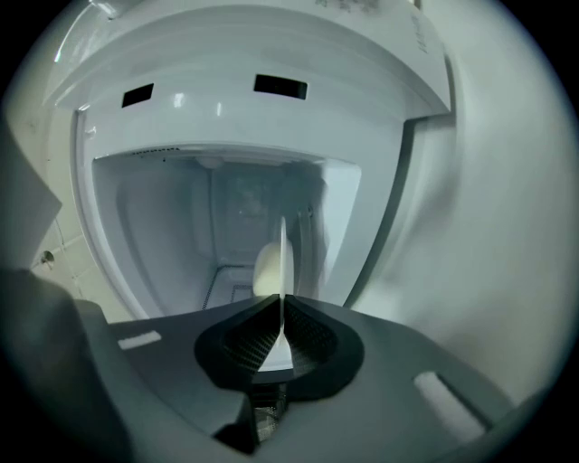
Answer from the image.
<question>Depth reading at the spot at pixel (333, 219), in centimeters?</question>
<answer>About 10.0 cm from the camera.</answer>
<question>The spot at pixel (391, 275) is how far from the spot at pixel (336, 288), in centimeters?</question>
<answer>I get 4.6 cm.</answer>
<question>depth check: the spot at pixel (378, 280) vs the spot at pixel (244, 284), which is farther</question>
<answer>It's the spot at pixel (244, 284).</answer>
<question>So how far is the spot at pixel (324, 244) from the spot at pixel (388, 250), in centimeters?</question>
<answer>That's roughly 5.4 cm.</answer>
<question>Estimate the distance between the camera and the spot at pixel (324, 244). Measure in centimeters.</question>
<answer>Estimated at 11.2 cm.</answer>
<question>How far is the spot at pixel (336, 288) from me, looking through this camera, in centimeters?</question>
<answer>I'd estimate 10.8 cm.</answer>
<question>Camera-to-spot at pixel (391, 275) range, in centimeters?</question>
<answer>Close to 9.1 cm.</answer>
<question>Please tell me the depth of the spot at pixel (388, 250) as seen from the camera. Measure in centimeters.</question>
<answer>It's about 9.7 cm away.</answer>
